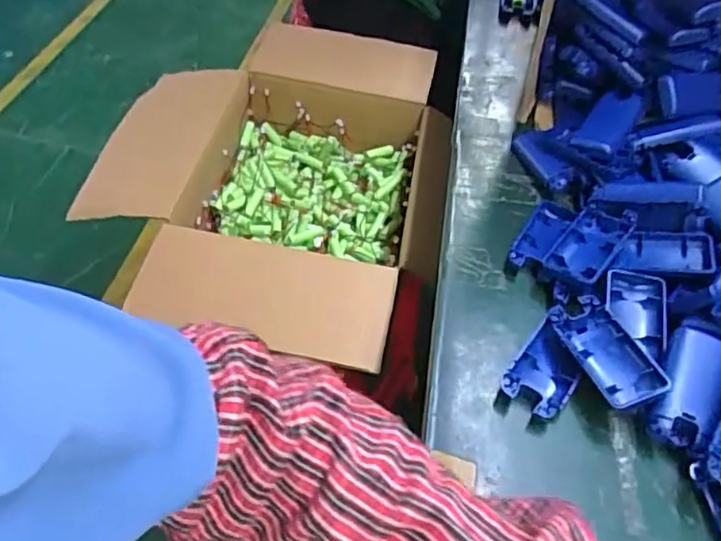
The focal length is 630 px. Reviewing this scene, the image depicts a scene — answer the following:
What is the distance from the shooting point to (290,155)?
0.95m

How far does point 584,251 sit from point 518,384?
14.1 centimetres

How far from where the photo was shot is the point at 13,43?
201.0 cm

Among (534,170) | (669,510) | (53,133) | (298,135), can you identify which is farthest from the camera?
(53,133)

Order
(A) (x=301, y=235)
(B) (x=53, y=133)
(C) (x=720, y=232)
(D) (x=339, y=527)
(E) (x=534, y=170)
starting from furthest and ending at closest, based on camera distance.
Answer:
(B) (x=53, y=133) → (A) (x=301, y=235) → (E) (x=534, y=170) → (C) (x=720, y=232) → (D) (x=339, y=527)

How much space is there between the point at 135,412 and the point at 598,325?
1.116ft

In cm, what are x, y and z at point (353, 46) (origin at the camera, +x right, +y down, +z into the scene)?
(-1.1, -35.5, 100.2)

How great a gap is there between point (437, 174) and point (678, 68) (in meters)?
0.31

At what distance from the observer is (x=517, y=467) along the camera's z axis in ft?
1.36

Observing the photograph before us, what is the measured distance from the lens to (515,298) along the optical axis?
1.649 ft

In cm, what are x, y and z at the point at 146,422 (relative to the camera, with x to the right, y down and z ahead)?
(-8.5, 6.0, 25.1)

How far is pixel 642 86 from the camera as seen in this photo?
0.61 metres

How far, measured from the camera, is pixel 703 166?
1.757ft

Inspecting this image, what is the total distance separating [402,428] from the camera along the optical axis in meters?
0.33

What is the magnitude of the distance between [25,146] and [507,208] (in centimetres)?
160.6

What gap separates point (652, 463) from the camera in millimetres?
419

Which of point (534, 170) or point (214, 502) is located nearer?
point (214, 502)

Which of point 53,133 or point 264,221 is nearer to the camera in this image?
point 264,221

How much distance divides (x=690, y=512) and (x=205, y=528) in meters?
0.30

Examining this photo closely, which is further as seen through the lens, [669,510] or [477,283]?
[477,283]

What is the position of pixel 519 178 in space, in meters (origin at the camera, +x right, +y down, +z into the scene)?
(0.153, -0.089, 0.606)

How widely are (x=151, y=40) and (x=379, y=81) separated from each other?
1.27 meters

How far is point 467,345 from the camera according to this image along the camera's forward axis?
18.70 inches
